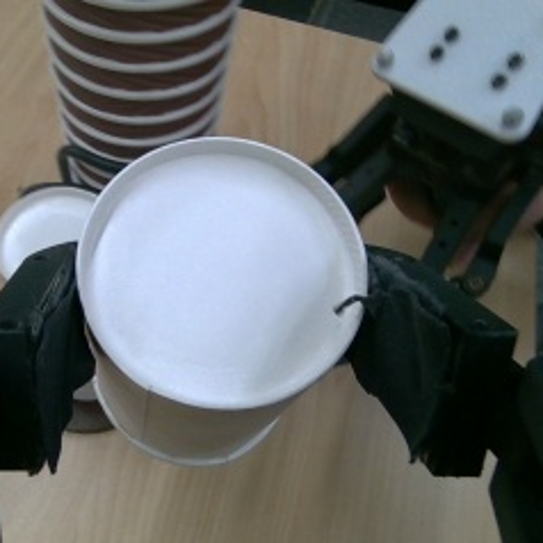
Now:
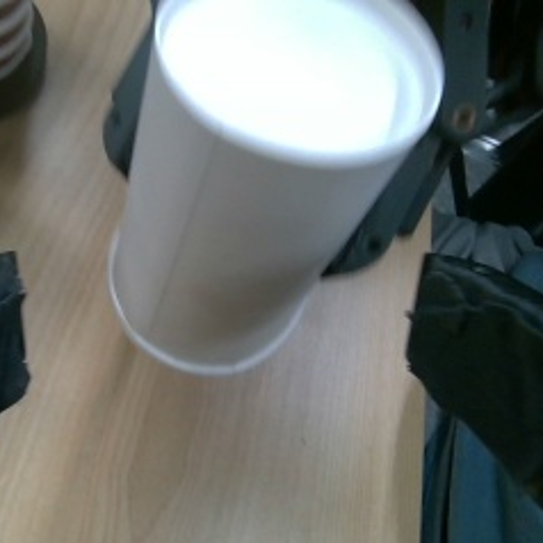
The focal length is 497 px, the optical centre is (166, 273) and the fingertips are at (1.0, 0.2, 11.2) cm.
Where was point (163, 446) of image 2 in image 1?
[308, 535]
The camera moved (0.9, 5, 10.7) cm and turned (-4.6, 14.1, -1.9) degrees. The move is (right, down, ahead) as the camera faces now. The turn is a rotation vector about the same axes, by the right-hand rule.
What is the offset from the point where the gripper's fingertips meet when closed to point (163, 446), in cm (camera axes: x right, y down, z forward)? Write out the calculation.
Match in image 1: (308, 535)
Lens distortion: too large to triangulate
Depth ≈ 20.8 cm
Right of the camera = (x − centre x) × depth / focal length = (163 − 166) × 20.8 / 497 = -0.1 cm
Down from the camera = (y − centre y) × depth / focal length = (446 − 273) × 20.8 / 497 = 7.2 cm
From the fingertips = (right, down, depth) − fingertips = (-0.1, 7.2, 20.8) − (1.0, 0.2, 11.2) = (-1.1, 7.0, 9.6) cm
If I closed now, would that point be between the fingertips? no
